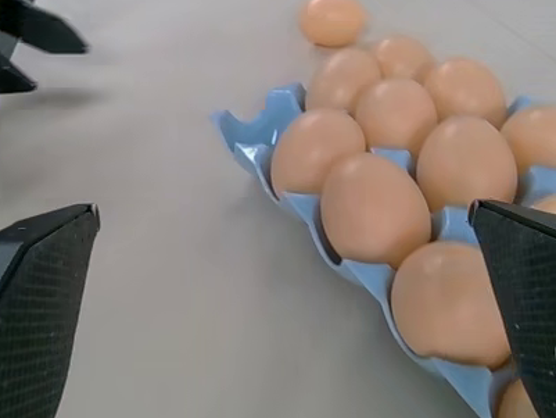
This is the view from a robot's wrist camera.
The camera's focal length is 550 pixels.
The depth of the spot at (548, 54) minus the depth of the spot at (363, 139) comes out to 15.5 cm.
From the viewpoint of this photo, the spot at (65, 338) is 8.6 cm away.
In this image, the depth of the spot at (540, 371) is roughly 8.2 cm.
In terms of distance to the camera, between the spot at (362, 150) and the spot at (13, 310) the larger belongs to the spot at (362, 150).
